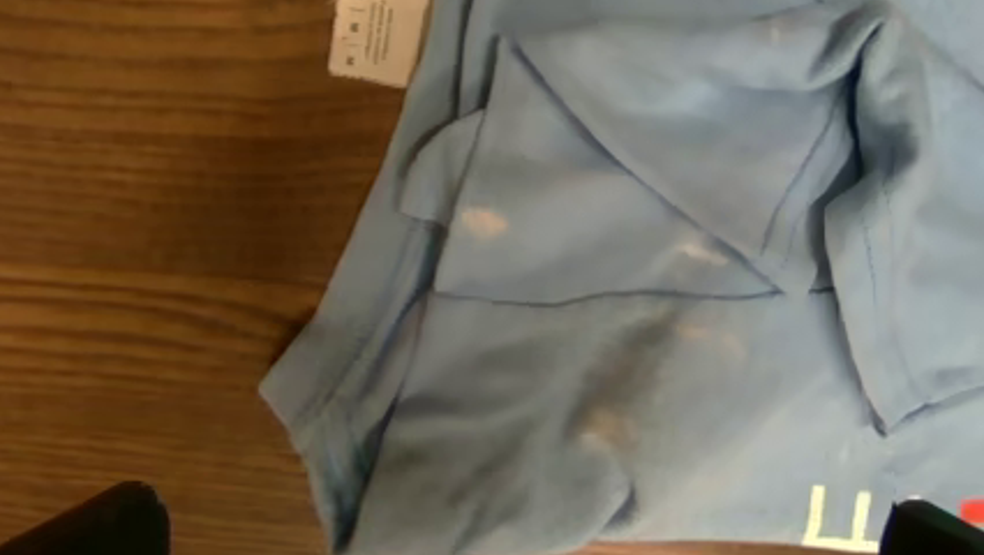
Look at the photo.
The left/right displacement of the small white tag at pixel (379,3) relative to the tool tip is 3.9 cm left.
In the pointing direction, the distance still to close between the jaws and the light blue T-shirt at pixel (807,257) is 9.8 cm.
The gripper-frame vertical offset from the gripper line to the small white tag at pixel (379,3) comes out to 4.6 cm up.
